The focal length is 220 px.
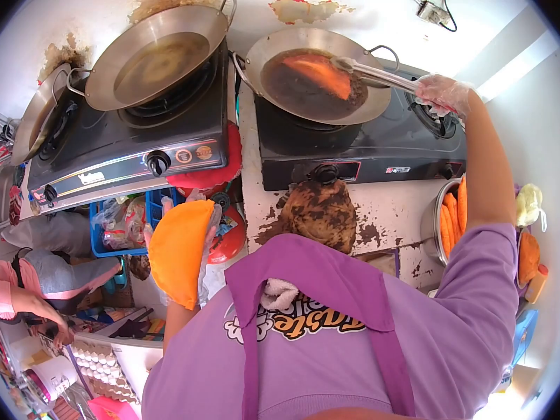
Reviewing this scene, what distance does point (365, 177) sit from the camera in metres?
0.61

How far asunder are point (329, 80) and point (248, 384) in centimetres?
53.9

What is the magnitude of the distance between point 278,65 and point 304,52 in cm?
9.2

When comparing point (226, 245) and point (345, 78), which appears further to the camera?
point (226, 245)

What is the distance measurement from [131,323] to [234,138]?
1169mm

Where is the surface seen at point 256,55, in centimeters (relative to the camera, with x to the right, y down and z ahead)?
(-4.9, -33.4, 37.3)

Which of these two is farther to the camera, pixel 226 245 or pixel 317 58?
pixel 226 245

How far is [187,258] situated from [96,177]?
1.043 ft

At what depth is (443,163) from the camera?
0.50 m

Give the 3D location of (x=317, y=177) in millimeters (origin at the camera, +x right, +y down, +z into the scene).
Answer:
(85, -74, 481)

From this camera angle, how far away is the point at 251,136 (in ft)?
1.80

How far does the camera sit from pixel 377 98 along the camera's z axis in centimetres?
39.7

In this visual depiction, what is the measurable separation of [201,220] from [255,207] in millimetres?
194

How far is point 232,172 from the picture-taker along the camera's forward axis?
45.5 cm

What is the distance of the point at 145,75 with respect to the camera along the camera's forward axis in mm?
316

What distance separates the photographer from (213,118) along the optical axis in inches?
14.28

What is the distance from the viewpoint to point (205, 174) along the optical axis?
449 millimetres

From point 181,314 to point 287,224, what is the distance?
1.039 ft

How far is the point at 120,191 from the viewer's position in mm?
430

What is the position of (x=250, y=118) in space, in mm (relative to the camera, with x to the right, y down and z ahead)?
(-82, -254, 554)

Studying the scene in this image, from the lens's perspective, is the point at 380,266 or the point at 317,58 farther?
the point at 380,266
